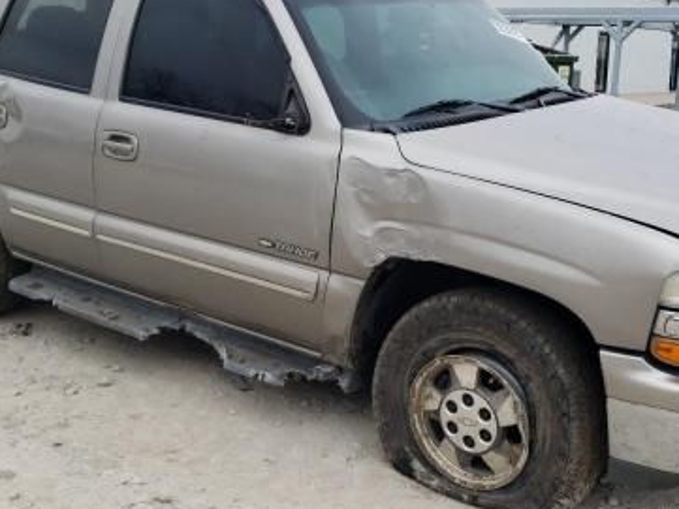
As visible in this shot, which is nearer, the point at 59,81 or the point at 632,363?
the point at 632,363

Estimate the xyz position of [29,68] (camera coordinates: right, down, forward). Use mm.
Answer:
(-1456, -875, 4489)

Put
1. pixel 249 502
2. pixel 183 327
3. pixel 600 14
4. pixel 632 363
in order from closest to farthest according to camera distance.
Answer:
pixel 632 363 < pixel 249 502 < pixel 183 327 < pixel 600 14

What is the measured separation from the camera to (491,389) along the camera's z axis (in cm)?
324

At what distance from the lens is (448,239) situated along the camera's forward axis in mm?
3157

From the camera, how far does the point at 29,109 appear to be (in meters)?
4.40

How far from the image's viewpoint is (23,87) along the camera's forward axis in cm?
446

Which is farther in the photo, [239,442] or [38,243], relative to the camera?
[38,243]

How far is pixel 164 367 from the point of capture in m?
4.58

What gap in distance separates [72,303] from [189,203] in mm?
996

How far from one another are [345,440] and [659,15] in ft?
44.1

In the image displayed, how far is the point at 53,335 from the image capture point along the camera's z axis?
497 cm

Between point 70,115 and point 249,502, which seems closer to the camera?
point 249,502

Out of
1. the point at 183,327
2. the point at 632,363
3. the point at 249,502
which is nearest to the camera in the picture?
the point at 632,363

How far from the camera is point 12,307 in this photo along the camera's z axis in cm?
518

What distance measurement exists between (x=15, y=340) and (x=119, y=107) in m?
1.52

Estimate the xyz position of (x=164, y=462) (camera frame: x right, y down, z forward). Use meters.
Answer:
(-0.67, 0.80, 3.67)

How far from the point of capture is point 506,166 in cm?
314

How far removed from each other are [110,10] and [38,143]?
707mm

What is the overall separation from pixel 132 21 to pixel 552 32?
23658 millimetres

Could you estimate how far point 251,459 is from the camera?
12.2ft

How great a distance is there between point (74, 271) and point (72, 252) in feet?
0.48

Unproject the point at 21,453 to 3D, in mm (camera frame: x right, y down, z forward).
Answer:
(-1222, 766, 3713)
